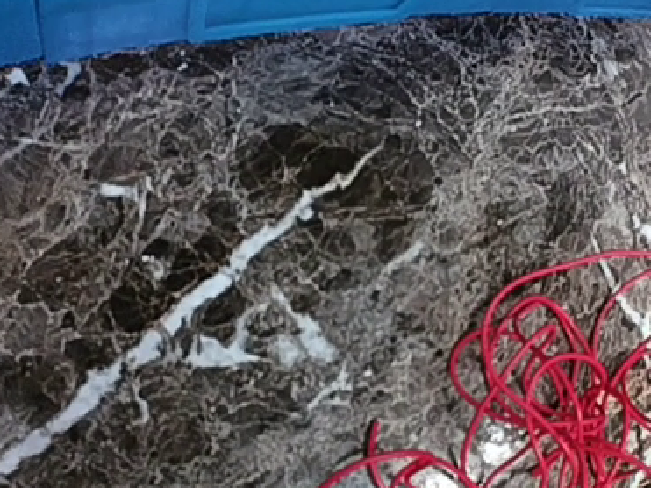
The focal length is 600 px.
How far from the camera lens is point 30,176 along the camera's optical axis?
0.526 ft

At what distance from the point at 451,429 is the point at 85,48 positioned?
0.520ft

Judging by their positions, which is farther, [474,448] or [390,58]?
[390,58]

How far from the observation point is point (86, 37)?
14.0 centimetres

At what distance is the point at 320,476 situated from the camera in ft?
0.56

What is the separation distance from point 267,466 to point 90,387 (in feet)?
0.18

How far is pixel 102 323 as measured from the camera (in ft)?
0.52

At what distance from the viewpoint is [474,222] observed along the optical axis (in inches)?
8.18

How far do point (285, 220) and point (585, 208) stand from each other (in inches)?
4.95

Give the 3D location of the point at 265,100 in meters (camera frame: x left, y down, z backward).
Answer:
(0.020, -0.046, -0.191)

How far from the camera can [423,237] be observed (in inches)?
7.84

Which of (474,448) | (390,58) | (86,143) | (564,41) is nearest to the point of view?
(86,143)

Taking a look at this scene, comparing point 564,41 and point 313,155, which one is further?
point 564,41

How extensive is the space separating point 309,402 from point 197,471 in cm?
3.9

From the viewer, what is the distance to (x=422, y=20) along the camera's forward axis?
220mm

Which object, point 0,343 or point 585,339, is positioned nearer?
point 0,343

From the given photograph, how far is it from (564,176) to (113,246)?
17.1 cm

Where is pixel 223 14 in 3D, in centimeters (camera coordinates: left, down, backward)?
(2.9, -6.2, -15.6)

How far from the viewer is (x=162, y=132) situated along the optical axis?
6.95 inches

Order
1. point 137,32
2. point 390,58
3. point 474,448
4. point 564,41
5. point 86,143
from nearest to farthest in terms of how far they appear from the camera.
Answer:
point 137,32 < point 86,143 < point 474,448 < point 390,58 < point 564,41

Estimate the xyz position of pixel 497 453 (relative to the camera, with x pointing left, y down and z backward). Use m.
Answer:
(-0.058, 0.072, -0.191)

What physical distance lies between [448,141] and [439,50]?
0.04 m

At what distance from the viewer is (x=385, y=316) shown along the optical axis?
188 millimetres
